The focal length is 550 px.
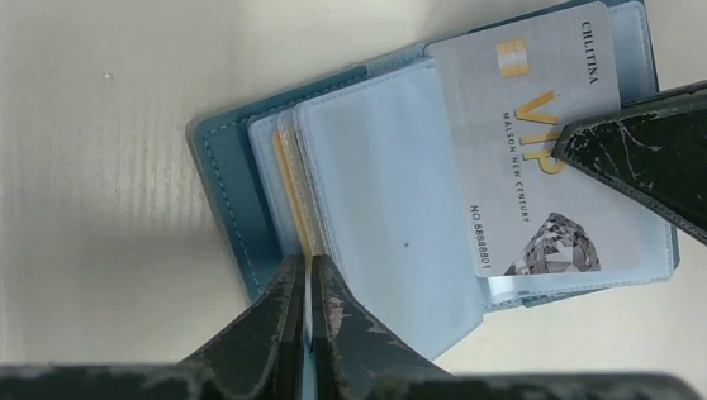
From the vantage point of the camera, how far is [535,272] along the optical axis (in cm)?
19.2

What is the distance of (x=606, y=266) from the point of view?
0.600 feet

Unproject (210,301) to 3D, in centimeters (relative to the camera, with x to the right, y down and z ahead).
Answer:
(-3.9, 2.8, 14.7)

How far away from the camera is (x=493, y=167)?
182mm

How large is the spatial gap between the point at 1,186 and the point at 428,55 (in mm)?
128

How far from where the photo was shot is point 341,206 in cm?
15.2

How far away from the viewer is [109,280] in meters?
0.131

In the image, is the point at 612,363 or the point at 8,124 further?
the point at 612,363

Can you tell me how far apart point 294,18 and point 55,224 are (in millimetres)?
84

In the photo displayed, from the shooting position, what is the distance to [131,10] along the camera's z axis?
12.8 centimetres

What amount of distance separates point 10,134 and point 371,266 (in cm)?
9.8

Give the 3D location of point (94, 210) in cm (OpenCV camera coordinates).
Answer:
(-6.2, 0.3, 12.7)

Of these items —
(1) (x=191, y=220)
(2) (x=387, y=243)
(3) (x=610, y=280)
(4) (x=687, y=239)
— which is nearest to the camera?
(1) (x=191, y=220)

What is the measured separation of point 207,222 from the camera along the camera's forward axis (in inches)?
5.69

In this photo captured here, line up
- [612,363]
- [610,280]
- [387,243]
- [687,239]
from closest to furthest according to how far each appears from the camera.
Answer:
[387,243]
[610,280]
[612,363]
[687,239]

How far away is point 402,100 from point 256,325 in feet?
0.310

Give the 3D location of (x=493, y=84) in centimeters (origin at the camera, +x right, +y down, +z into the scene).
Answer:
(4.3, -3.6, 17.5)

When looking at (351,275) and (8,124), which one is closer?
(8,124)

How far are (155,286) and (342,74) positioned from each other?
8.1 cm

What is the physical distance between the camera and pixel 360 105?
15.4cm

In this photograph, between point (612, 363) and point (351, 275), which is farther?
point (612, 363)

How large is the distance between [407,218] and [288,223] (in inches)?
1.55

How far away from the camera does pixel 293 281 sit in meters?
0.117
